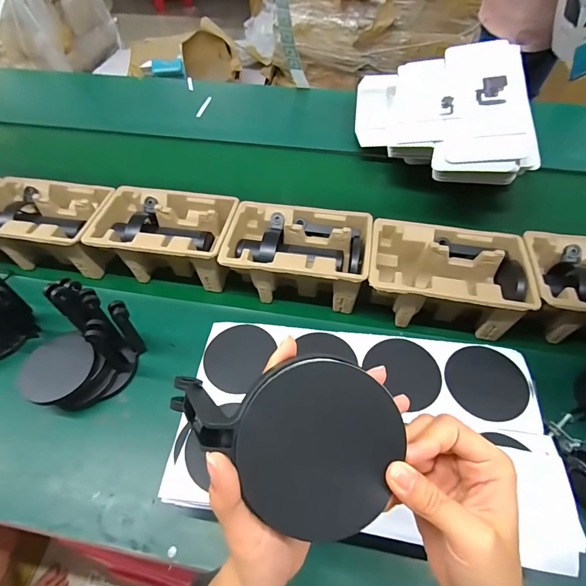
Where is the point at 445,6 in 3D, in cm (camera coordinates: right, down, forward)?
(66.8, -125.6, 162.3)

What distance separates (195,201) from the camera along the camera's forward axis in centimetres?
65.0

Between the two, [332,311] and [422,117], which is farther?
[422,117]

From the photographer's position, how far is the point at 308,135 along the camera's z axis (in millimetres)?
1050

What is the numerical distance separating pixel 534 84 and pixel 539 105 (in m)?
0.133

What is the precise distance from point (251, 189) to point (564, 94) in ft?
5.758

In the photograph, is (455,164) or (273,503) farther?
(455,164)

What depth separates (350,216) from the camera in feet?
2.004

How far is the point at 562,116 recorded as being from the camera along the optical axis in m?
1.165

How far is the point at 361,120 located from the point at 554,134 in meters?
0.738

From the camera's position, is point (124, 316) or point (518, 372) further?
point (124, 316)

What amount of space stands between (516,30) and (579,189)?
548mm

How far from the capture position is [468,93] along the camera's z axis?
31.89 inches

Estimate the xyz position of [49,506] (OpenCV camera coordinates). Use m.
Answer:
(-0.295, 0.258, 0.447)

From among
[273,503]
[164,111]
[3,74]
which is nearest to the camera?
[273,503]

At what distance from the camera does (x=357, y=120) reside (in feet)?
3.039

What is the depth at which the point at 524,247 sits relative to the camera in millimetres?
552

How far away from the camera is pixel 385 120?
86.6cm

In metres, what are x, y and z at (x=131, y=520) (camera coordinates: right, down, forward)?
(-0.191, 0.269, 0.438)

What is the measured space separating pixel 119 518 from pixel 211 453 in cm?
34.8

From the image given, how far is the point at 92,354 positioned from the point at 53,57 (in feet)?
4.770

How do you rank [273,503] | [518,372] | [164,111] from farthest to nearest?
[164,111]
[518,372]
[273,503]

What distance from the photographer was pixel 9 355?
1.883ft
